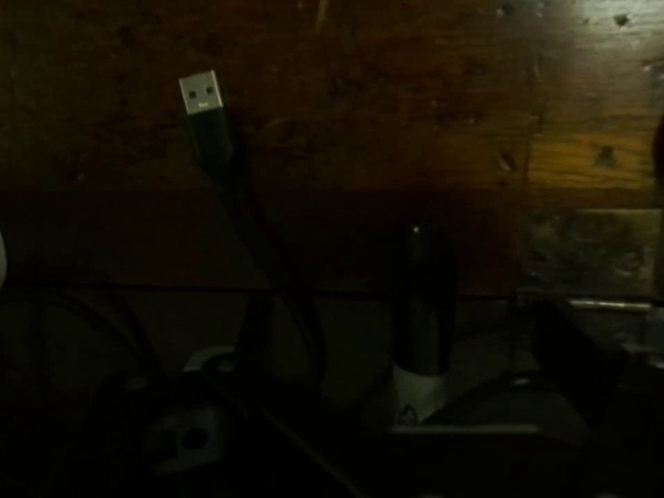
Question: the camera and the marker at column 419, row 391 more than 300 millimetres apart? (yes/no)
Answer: no

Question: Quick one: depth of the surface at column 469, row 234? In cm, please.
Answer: Close to 17.3 centimetres.

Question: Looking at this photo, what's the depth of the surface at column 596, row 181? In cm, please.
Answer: 16.3 centimetres.

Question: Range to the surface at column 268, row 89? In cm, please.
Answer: Around 17.0 centimetres.

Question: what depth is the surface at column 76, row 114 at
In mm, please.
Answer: 182 millimetres from the camera.

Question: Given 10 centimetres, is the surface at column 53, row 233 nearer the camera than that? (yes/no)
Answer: no

